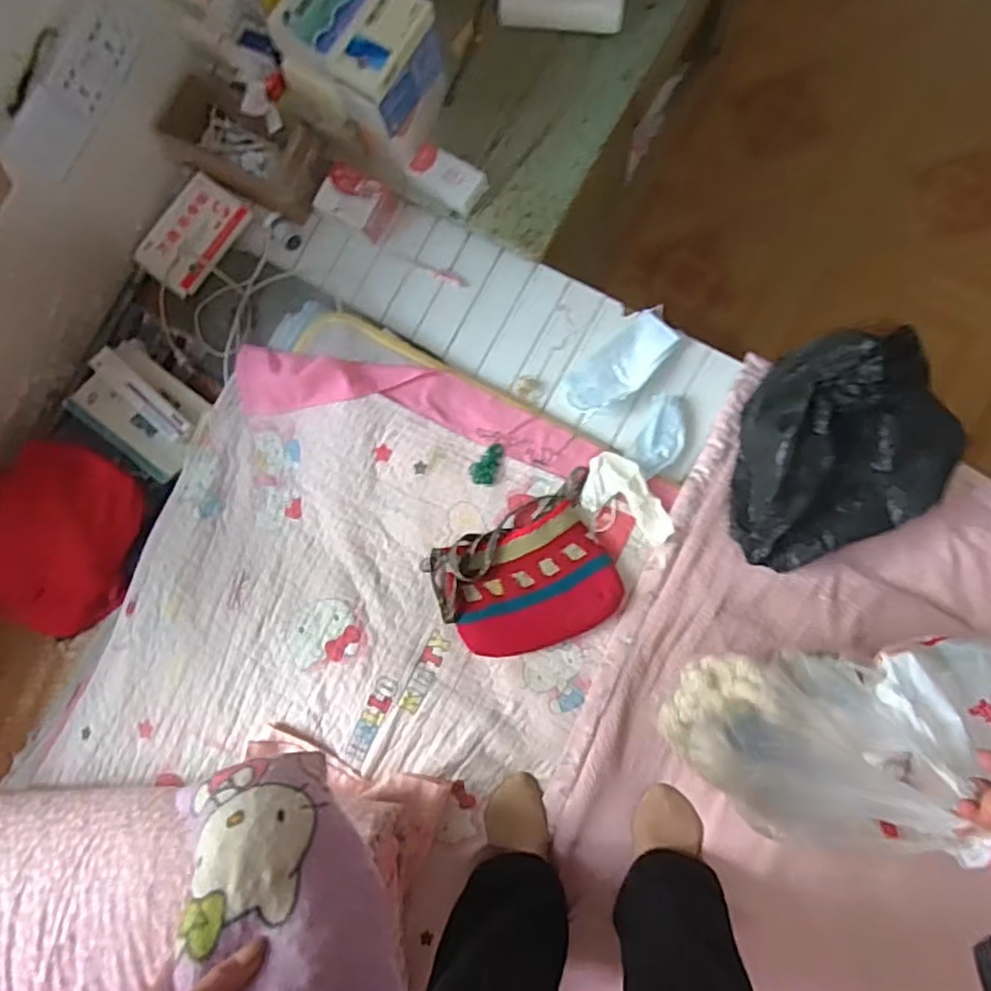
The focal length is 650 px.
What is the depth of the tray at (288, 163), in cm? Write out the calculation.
Endpoints: (166, 104), (320, 185)
Physical size ≈ 25.9 cm
Apparent size = √((320 − 166)² + (185 − 104)²) = 174 px
Depth = focal length × physical size / apparent size = 650 × 25.9 / 174 = 96.8 cm
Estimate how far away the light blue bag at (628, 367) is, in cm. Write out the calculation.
Endpoints: (575, 410), (665, 322)
Physical size ≈ 18.1 cm
Apparent size = √((665 − 575)² + (410 − 322)²) = 126 px
Depth = focal length × physical size / apparent size = 650 × 18.1 / 126 = 93.4 cm
